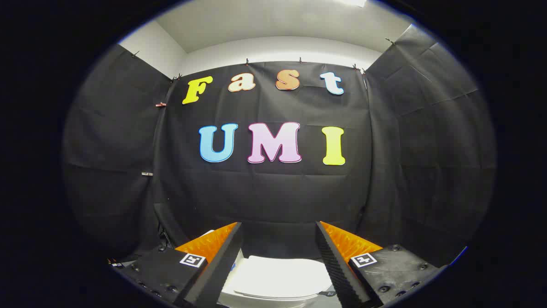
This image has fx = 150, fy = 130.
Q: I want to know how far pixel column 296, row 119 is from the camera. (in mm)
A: 1018 mm
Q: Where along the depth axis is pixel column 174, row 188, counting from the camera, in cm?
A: 100 cm
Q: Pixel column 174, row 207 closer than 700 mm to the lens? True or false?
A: False
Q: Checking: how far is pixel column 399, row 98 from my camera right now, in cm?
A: 70 cm
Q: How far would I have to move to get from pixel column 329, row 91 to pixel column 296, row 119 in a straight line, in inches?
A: 17 in
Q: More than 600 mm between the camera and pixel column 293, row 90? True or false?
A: True
